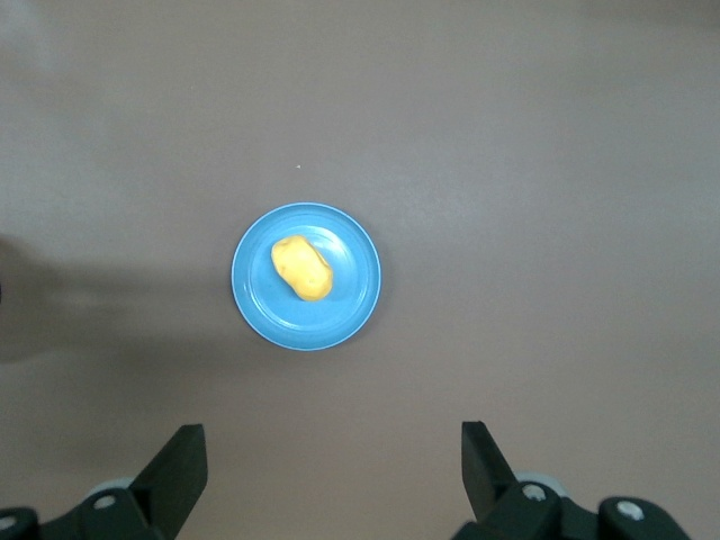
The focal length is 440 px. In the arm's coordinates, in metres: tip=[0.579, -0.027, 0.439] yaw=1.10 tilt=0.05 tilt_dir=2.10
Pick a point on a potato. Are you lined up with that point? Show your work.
Potato: at (300, 264)
Going straight down, the gripper lands at: (343, 293)
Error right in the image ≈ -0.052 m
Error up in the image ≈ 0.041 m
Image right, in the arm's axes = (cos(yaw), sin(yaw)) = (cos(1.10), sin(1.10)) = (0.454, 0.891)
Image up, in the arm's axes = (-sin(yaw), cos(yaw)) = (-0.891, 0.454)
Move = error right × image right + error up × image up = -0.052 × (0.454, 0.891) + 0.041 × (-0.891, 0.454) = (-0.060, -0.028) m
Target = tip + move = (0.579, -0.027) + (-0.060, -0.028) = (0.519, -0.055) m
Length of the move = √((-0.060)² + (-0.028)²) = 0.066 m
Lined up (within 0.02 m)? 0.066 ≥ 0.02, so no
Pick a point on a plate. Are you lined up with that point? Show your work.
Plate: at (288, 321)
Going straight down, the gripper lands at: (343, 293)
Error right in the image ≈ -0.075 m
Error up in the image ≈ -0.038 m
Image right, in the arm's axes = (cos(yaw), sin(yaw)) = (cos(1.10), sin(1.10)) = (0.454, 0.891)
Image up, in the arm's axes = (-sin(yaw), cos(yaw)) = (-0.891, 0.454)
Move = error right × image right + error up × image up = -0.075 × (0.454, 0.891) + (-0.038) × (-0.891, 0.454) = (0.000, -0.084) m
Target = tip + move = (0.579, -0.027) + (0.000, -0.084) = (0.579, -0.111) m
Length of the move = √(0.000² + (-0.084)²) = 0.084 m
Lined up (within 0.02 m)? 0.084 ≥ 0.02, so no
